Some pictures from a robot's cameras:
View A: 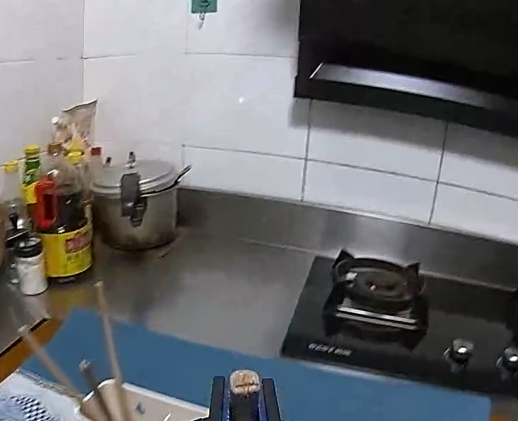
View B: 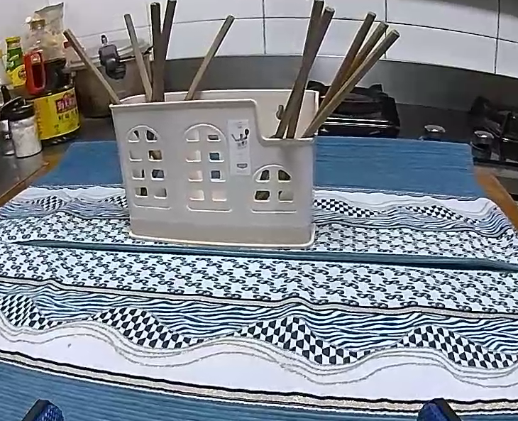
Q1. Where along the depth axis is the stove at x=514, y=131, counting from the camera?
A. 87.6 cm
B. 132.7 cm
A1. A.

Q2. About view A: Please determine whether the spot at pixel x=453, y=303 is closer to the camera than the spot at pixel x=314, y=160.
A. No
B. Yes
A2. B.

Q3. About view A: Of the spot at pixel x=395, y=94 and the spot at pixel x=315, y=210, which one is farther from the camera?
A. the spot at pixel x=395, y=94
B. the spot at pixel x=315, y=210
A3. B.

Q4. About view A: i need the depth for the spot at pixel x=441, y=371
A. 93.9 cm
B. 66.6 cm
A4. B.

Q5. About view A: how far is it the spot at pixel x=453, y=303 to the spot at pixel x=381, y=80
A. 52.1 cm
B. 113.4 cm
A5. A.

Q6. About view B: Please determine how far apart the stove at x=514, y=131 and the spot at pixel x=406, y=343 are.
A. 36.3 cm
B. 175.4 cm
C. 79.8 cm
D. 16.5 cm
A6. C.

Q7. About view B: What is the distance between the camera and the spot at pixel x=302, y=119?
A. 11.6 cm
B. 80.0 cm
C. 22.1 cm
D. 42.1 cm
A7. D.

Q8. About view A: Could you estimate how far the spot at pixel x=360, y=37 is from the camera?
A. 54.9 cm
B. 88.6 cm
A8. B.

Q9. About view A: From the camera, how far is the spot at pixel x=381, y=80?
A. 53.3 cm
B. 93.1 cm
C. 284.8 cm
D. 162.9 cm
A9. B.

